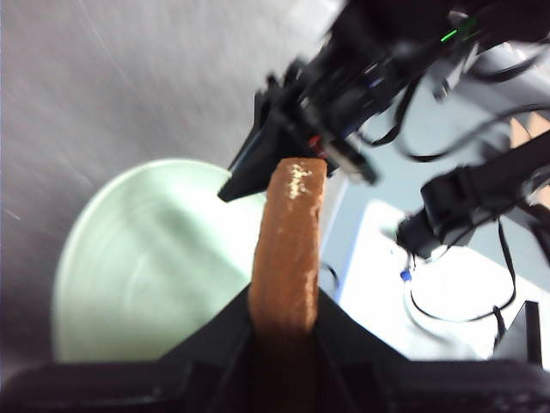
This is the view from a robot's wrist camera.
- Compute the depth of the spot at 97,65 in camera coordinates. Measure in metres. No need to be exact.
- 0.54 m
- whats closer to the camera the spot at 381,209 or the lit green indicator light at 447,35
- The lit green indicator light at 447,35
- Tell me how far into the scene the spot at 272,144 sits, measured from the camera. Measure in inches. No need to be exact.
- 11 in
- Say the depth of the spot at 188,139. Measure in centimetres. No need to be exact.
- 53 cm
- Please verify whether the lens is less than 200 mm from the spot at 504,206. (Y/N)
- N
